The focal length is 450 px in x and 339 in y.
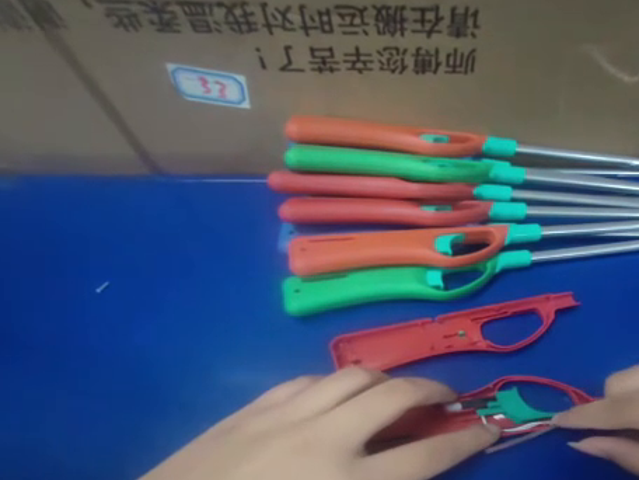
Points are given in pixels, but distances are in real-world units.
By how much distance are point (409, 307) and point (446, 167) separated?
12.7 centimetres

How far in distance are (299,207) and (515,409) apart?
19.8 cm

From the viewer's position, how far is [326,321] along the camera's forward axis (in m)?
0.273

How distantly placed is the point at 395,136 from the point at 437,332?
0.169 meters

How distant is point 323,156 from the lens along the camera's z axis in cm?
30.7

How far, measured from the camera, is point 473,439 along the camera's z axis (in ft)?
0.541

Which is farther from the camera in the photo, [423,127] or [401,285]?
[423,127]

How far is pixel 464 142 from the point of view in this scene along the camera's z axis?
0.335 meters

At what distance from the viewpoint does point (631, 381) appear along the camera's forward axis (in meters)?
0.144

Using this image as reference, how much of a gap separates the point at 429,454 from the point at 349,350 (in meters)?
0.102

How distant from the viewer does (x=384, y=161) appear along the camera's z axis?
306 mm

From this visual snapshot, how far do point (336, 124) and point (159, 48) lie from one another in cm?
10.6

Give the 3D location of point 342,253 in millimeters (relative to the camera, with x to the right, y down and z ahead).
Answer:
(13, 10, 269)

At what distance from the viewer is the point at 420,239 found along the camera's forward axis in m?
0.274

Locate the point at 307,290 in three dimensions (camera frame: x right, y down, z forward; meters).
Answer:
(-0.007, 0.038, 0.272)

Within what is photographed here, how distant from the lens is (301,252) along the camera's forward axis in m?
0.274

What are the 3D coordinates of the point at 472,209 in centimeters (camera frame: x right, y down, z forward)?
(9.6, -2.8, 29.0)

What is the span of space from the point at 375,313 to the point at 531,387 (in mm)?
108

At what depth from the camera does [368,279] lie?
0.887 ft
